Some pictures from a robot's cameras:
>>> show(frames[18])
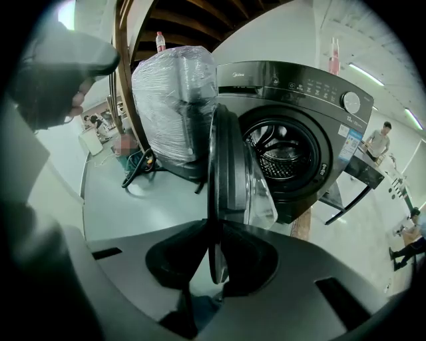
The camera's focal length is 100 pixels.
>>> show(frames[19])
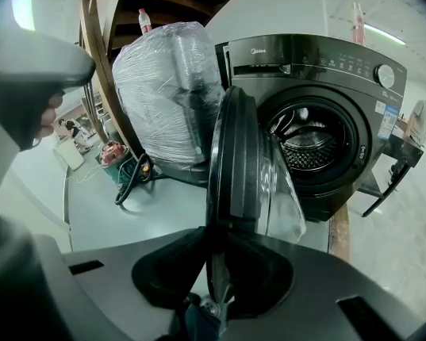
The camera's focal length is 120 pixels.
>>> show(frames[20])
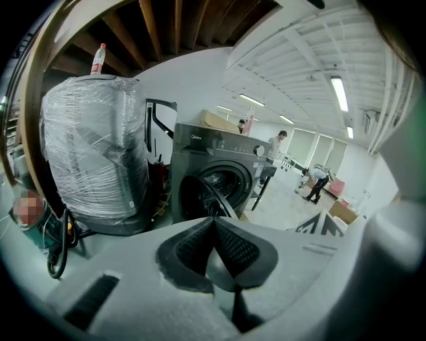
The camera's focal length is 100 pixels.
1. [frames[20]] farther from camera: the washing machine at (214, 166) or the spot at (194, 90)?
the spot at (194, 90)
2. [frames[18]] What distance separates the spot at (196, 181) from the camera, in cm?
95.5cm
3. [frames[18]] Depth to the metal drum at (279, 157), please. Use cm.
79.7cm
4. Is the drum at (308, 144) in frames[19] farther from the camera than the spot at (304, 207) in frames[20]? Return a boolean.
false
